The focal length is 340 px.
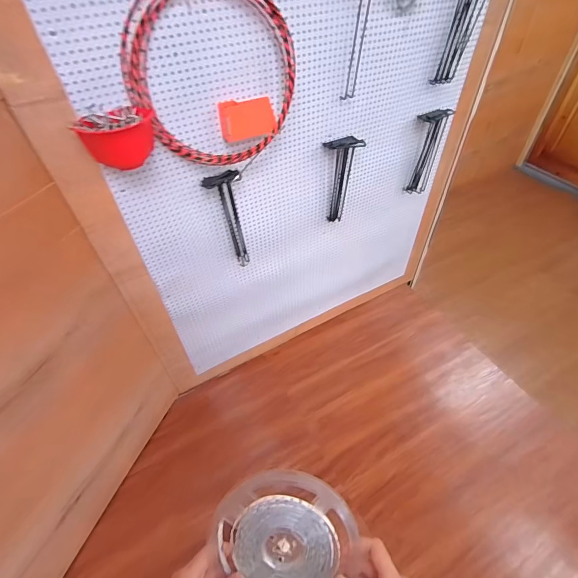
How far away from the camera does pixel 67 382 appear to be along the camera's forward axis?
0.94m

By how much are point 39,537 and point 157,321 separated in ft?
2.22

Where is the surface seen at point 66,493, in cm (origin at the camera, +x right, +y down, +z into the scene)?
(-66.6, 61.1, 102.7)

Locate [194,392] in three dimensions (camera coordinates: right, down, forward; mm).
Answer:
(-431, 470, 1559)

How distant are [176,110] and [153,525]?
143.1cm

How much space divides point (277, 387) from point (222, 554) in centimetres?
124.4

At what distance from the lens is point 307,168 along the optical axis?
3.642 ft

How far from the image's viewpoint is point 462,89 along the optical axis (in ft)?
3.97

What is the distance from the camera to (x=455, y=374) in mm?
1609

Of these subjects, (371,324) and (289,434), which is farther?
(371,324)

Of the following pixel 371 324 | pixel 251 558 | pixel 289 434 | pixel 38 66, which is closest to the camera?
pixel 251 558

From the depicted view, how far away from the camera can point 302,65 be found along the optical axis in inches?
35.05

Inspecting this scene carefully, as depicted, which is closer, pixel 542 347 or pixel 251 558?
pixel 251 558

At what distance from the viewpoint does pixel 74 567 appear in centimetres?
113.8

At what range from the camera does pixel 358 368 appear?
1.63m

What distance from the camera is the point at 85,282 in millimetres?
908

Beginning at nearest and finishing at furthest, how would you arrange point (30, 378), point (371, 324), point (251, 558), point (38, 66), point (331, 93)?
point (251, 558) → point (38, 66) → point (30, 378) → point (331, 93) → point (371, 324)

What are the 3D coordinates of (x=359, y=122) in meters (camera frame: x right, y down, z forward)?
(0.220, -0.523, 1.078)

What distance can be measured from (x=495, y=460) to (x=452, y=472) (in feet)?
0.58

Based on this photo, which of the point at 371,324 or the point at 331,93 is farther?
the point at 371,324

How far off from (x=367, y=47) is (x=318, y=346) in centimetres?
121.2

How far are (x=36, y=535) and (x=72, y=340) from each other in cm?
56.8

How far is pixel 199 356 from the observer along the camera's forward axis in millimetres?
1446
